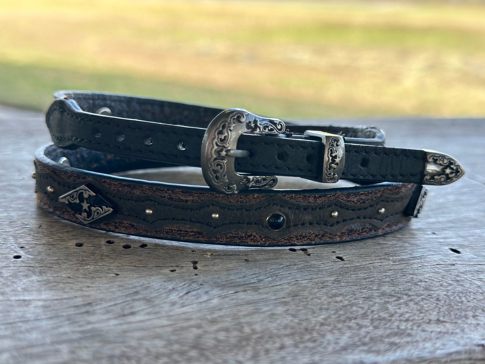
The diamond-shaped concho @ x=86, y=204 lies at roughly 41.5 centimetres from the camera.
A grasp on the ornate silver buckle @ x=227, y=150 requires a jaw opening of about 4.5 centimetres.
The ornate silver buckle @ x=227, y=150 and the diamond-shaped concho @ x=86, y=204 are 9.3 centimetres apart.
The z-distance from the camera to the ornate silver buckle @ x=227, y=150 is 38.4 centimetres.
